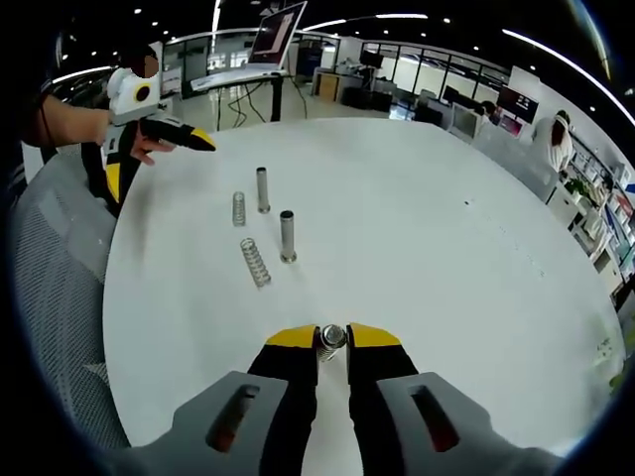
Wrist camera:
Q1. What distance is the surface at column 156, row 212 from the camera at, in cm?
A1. 23.5 cm.

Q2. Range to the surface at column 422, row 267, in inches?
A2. 8.7 in.

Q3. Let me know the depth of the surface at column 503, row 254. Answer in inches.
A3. 10.0 in.

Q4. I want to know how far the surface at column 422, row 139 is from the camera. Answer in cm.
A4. 61.1 cm.

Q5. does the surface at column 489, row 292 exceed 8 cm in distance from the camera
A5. Yes.

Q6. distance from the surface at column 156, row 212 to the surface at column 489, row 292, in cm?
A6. 47.3 cm.

